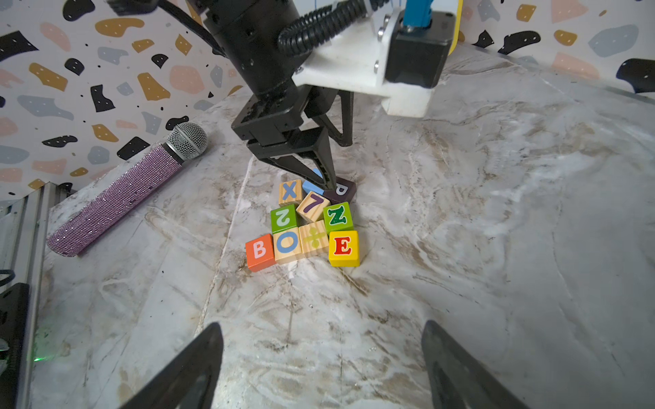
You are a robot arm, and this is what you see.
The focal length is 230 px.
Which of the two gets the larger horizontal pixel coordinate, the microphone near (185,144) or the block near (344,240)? The block
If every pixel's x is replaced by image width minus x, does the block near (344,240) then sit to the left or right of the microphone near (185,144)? Left
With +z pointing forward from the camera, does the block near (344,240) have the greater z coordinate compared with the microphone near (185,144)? No
